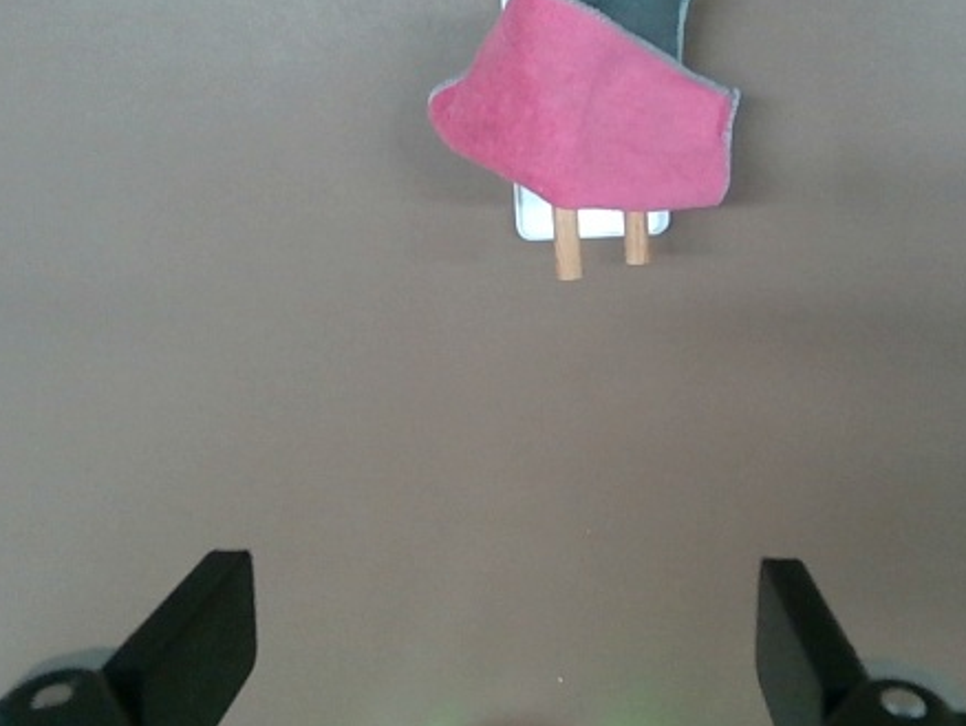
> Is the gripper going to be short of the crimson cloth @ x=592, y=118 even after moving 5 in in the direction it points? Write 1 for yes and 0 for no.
1
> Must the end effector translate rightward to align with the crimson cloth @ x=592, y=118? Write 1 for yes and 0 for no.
1
